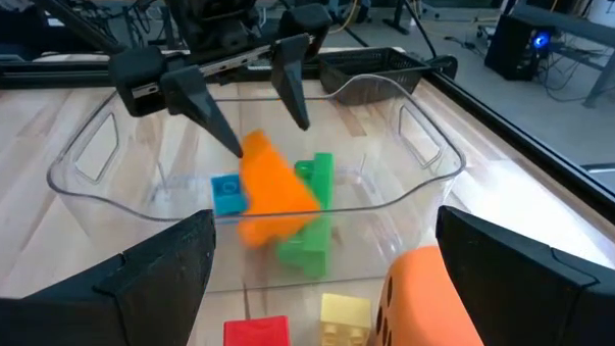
Compute the depth of the green brick at (314,217) in camera coordinates. Give it in inches. Answer: Around 7.9 in.
Estimate depth: the spot at (492,328). Give it in inches. Answer: Around 3.3 in.
From the camera, how far is the spot at (349,330)? Give it in inches. Answer: Around 8.1 in.
So how far away from us is the orange brick at (272,188) in this picture? Give it in inches. Answer: Around 9.9 in.
i need the depth for the spot at (483,331)
Give it in inches. Answer: Around 3.4 in.
What's the distance to the spot at (483,175) from the camera position? Give it in inches. Answer: Around 15.2 in.
